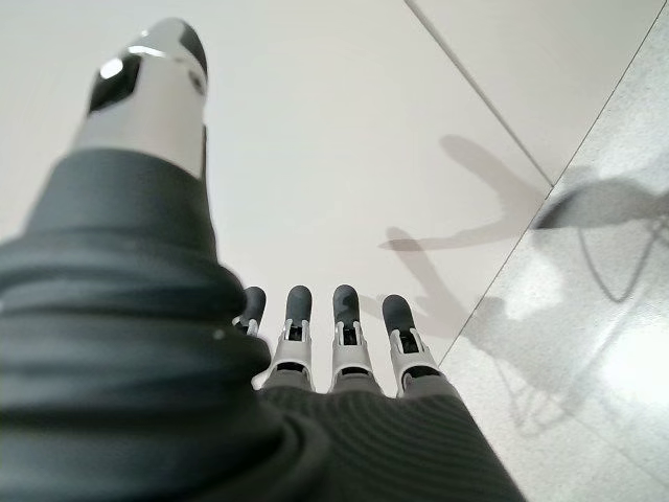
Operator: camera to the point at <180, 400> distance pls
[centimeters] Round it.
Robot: 5 centimeters
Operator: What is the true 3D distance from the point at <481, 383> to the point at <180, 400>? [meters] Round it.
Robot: 0.71 meters
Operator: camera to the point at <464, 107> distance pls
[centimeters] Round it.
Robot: 26 centimeters
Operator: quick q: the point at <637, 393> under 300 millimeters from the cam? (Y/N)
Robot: N
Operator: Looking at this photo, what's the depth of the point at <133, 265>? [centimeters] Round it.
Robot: 5 centimeters
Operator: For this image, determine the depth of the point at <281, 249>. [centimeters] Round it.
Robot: 23 centimeters
